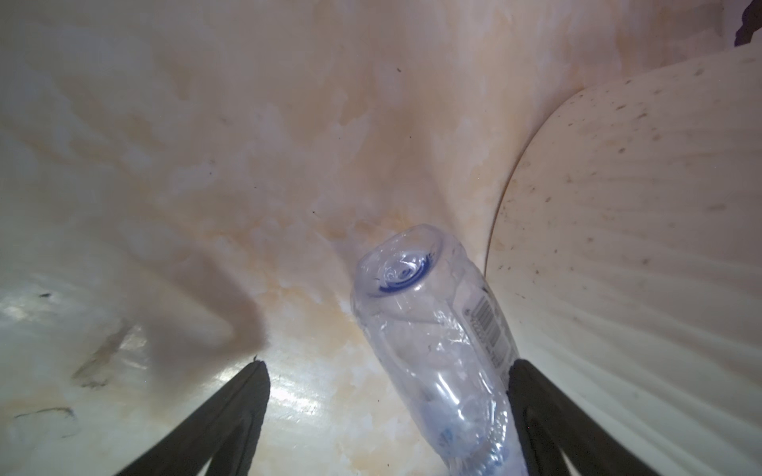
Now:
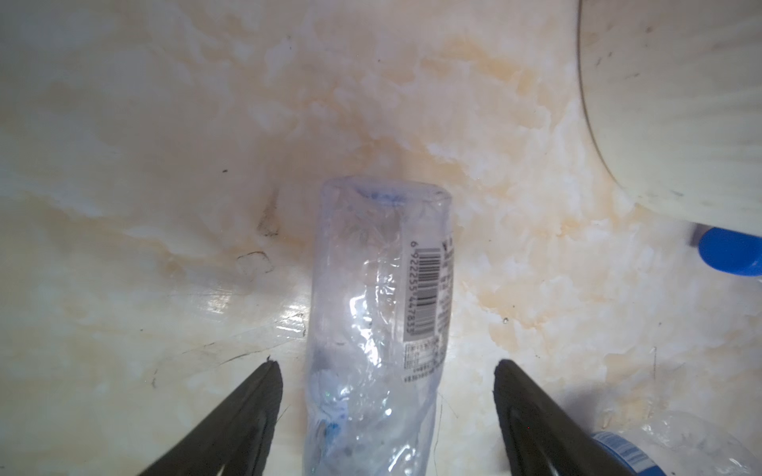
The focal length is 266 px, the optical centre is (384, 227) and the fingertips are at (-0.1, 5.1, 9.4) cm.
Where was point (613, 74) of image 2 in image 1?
[508, 285]
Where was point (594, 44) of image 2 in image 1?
[500, 252]
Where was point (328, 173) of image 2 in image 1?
[212, 315]
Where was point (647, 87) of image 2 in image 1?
[529, 312]
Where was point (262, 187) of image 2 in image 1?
[103, 321]
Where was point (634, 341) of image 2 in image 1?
out of view
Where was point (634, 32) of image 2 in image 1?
[527, 266]
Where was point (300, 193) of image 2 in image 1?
[164, 335]
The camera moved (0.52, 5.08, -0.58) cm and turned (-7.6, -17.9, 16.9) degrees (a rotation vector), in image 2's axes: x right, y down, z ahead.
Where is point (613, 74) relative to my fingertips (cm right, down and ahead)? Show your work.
Match in image 1: (508, 285)
Lens distortion: small, but non-square pixels can throw off triangulation
Depth by eye ≈ 12.3 cm
Right of the camera ≈ 10.6 cm
Down from the camera ≈ -6.6 cm
Offset = (right, down, depth) - fingertips = (10.6, -6.6, 12.3) - (-0.1, 5.1, 9.4) = (10.7, -11.7, 2.9) cm
If I closed now, would that point be between the fingertips? no
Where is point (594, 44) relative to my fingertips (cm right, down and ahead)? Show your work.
Match in image 1: (500, 252)
Lens distortion: small, but non-square pixels can throw off triangulation
Depth by eye ≈ 12.7 cm
Right of the camera ≈ 10.0 cm
Down from the camera ≈ -8.2 cm
Offset = (right, down, depth) - fingertips = (10.0, -8.2, 12.7) - (-0.1, 5.1, 9.4) = (10.1, -13.3, 3.3) cm
If I closed now, would that point be between the fingertips? no
